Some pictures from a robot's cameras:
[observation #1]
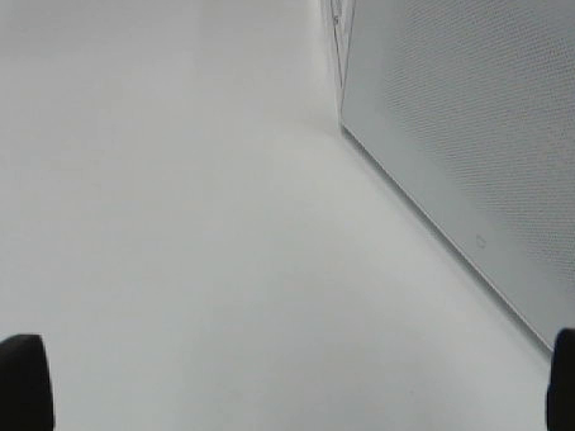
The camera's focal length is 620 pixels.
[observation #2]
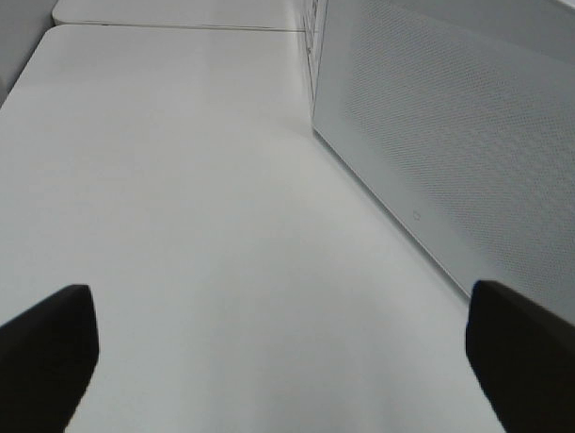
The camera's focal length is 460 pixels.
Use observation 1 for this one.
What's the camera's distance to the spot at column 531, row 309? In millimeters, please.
I'd estimate 396 millimeters.
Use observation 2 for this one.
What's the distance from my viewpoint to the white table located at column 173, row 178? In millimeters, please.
Somewhere near 478 millimeters.
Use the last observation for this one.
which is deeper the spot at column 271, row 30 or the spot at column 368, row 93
I'd go with the spot at column 271, row 30.
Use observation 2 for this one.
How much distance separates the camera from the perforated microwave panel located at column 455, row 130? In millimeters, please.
The camera is 342 millimeters from the perforated microwave panel located at column 455, row 130.
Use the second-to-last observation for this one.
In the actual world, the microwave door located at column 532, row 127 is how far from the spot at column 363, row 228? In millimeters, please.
Estimated: 155 millimeters.
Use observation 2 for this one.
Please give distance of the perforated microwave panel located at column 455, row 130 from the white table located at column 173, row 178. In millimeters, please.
Close to 278 millimeters.
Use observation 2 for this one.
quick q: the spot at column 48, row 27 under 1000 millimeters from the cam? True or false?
true
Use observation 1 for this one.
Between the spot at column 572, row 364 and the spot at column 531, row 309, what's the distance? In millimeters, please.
Approximately 305 millimeters.
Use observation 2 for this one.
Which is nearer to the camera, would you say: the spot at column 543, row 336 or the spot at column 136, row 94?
The spot at column 543, row 336, by the look of it.
